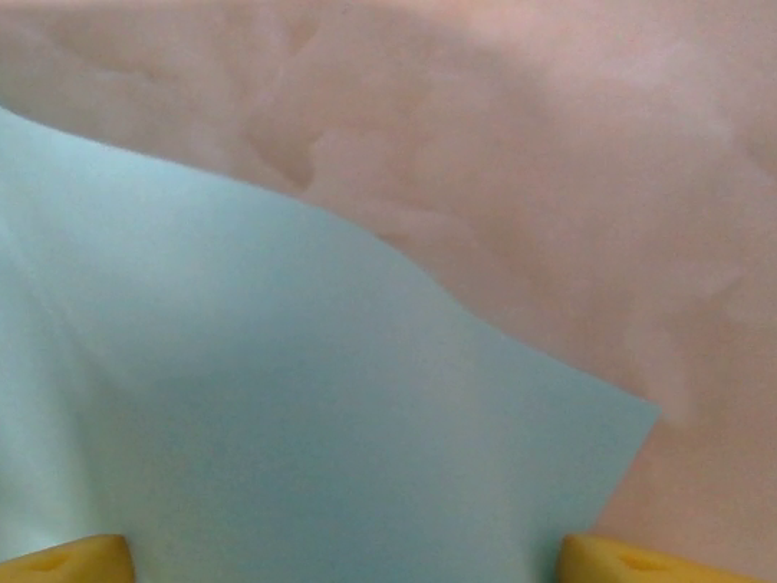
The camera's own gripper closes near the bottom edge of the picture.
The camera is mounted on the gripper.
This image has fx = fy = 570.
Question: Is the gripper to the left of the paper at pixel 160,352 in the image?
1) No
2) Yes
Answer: 1

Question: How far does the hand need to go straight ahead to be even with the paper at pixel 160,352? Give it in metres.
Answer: 0.018 m.

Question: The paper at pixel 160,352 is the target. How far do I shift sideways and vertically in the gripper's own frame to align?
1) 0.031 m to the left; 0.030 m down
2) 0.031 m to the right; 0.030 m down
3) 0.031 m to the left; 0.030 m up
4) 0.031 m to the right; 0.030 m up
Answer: 3

